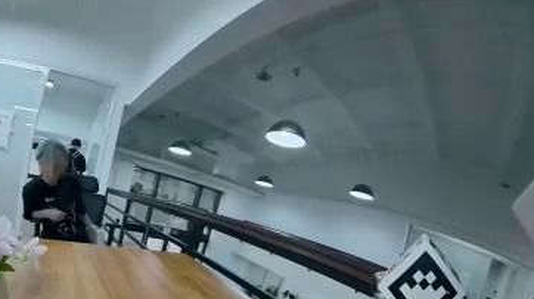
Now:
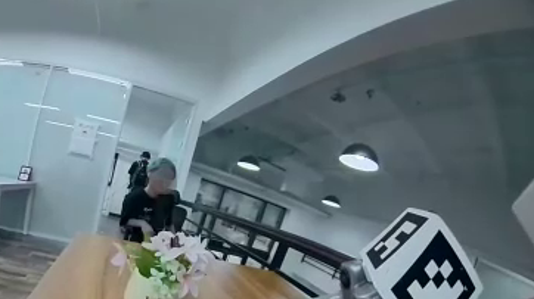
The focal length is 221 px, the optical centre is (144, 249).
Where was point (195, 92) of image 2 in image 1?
[117, 75]
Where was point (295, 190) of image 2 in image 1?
[228, 173]
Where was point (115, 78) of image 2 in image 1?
[33, 64]
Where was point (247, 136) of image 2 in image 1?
[178, 121]
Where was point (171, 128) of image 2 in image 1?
[98, 115]
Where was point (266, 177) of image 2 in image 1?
[198, 161]
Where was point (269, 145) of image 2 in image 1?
[200, 129]
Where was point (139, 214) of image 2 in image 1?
[42, 205]
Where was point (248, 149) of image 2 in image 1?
[179, 134]
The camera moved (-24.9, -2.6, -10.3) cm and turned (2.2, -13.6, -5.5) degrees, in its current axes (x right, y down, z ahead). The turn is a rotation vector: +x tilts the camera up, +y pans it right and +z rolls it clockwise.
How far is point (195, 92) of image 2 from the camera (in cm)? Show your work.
In image 1: (117, 75)
Lens distortion: too large to triangulate
Estimated depth ≈ 275.0 cm
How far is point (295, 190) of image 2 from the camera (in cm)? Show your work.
In image 1: (228, 173)
Lens distortion: too large to triangulate
Estimated depth ≈ 448.6 cm
